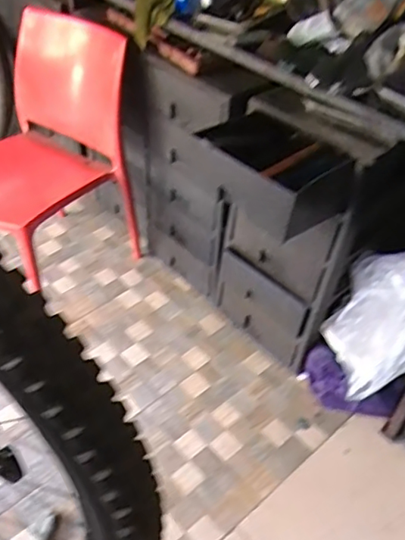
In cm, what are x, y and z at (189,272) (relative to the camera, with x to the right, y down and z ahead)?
(-4.6, 0.8, 200.8)

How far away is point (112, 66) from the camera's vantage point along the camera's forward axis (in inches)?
65.53

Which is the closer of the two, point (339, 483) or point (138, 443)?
point (138, 443)

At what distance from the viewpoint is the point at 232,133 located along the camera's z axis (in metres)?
1.394

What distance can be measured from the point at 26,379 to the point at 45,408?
0.98 inches

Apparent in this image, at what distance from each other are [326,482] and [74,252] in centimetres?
119.1

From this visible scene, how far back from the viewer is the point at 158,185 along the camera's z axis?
6.199 feet

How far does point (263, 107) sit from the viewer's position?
1.408 m

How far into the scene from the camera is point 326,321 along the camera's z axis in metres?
1.620

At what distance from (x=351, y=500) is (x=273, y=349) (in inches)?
19.57

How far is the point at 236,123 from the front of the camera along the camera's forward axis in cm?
139.3

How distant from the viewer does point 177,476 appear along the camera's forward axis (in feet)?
4.980

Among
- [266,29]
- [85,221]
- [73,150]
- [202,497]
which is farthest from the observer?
[85,221]

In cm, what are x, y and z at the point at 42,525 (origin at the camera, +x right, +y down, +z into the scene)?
(-41.8, 66.4, 147.1)

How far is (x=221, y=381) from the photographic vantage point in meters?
1.740

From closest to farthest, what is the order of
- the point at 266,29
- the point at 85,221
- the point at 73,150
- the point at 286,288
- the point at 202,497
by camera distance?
1. the point at 266,29
2. the point at 202,497
3. the point at 286,288
4. the point at 73,150
5. the point at 85,221

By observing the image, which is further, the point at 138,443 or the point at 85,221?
the point at 85,221

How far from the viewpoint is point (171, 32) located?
1487mm

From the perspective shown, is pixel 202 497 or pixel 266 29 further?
pixel 202 497

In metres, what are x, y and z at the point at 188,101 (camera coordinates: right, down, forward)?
(-0.041, -0.478, 1.610)

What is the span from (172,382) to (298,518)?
1.691 feet

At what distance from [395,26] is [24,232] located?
1072 mm

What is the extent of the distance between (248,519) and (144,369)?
53.5 centimetres
